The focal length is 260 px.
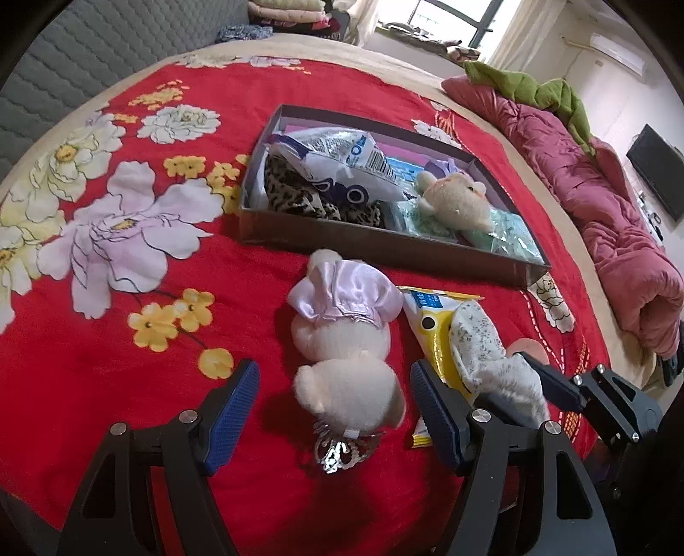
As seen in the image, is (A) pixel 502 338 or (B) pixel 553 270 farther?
(B) pixel 553 270

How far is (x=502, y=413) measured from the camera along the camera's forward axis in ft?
0.337

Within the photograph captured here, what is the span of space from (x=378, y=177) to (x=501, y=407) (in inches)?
6.25

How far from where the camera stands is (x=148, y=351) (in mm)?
110

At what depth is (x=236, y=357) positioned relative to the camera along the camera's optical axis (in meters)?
0.129

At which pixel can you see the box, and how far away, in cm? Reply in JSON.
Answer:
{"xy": [385, 252], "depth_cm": 18.2}

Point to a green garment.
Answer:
[535,89]

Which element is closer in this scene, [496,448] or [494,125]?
[496,448]

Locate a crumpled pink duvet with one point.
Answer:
[620, 223]

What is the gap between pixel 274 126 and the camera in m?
0.252

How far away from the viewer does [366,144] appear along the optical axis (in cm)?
16.3

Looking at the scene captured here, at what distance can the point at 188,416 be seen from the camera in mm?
70

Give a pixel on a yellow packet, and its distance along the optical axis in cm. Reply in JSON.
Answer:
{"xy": [431, 324], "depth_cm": 15.9}

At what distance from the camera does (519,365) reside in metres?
0.115

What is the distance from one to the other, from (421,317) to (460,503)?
0.417ft

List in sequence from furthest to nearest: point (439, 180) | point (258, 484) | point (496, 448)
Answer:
point (439, 180)
point (258, 484)
point (496, 448)

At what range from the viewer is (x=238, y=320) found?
0.139 m

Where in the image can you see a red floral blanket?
[107, 364]

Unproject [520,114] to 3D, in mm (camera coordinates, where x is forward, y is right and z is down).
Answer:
(649, 700, -686)

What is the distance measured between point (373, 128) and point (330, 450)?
360 millimetres

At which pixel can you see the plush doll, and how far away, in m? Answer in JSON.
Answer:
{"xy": [342, 346], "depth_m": 0.121}

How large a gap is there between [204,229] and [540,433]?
21.4 centimetres

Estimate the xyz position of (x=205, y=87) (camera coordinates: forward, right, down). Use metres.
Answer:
(0.288, -0.213, -0.333)
